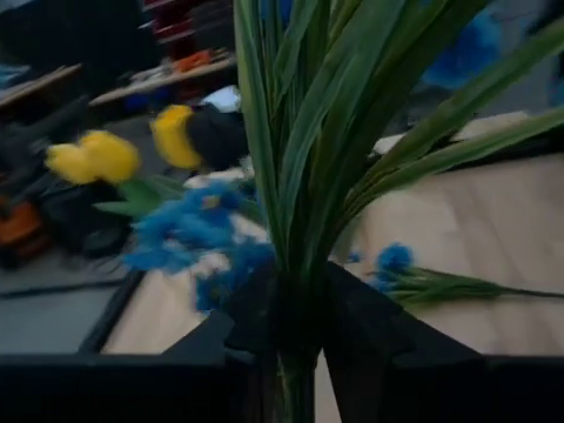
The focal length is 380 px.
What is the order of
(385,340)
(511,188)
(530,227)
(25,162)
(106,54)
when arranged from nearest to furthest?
(385,340) < (530,227) < (511,188) < (25,162) < (106,54)

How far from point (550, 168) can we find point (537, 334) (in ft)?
1.08

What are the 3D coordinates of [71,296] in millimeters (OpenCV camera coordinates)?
(-1196, 483, 2101)

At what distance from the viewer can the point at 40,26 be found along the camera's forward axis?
12.167 feet

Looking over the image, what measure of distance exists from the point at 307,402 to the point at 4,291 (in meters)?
2.91

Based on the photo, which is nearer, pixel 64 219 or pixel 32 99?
pixel 64 219

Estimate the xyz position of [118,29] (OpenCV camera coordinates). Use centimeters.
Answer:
(-161.7, -179.0, 368.7)

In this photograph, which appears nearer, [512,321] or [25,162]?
[512,321]

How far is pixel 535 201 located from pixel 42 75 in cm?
407.5

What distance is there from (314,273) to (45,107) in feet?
13.53

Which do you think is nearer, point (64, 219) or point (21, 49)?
point (64, 219)

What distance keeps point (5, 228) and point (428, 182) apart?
9.128 feet

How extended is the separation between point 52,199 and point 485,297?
2.40 metres

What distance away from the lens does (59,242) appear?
252.4 centimetres

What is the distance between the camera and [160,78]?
2874mm

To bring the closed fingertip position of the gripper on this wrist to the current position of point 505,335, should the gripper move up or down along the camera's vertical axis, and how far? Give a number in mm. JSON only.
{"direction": "down", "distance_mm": 111}

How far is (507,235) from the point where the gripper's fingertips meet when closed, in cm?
50.7

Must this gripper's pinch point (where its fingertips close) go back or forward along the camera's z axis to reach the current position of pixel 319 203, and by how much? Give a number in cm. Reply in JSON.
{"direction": "back", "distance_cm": 1.9}

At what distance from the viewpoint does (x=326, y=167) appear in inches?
3.50

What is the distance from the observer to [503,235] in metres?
0.52

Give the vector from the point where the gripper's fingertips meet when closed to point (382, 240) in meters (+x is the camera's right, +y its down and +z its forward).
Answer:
(0.146, 0.024, 0.473)

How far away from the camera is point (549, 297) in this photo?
1.403 feet

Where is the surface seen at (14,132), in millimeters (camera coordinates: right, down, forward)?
(-2264, -672, 3123)

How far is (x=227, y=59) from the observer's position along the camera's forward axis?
2727mm

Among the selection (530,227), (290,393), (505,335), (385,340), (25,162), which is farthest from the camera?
(25,162)

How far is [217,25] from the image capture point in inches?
126.21

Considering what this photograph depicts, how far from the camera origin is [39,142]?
344.1cm
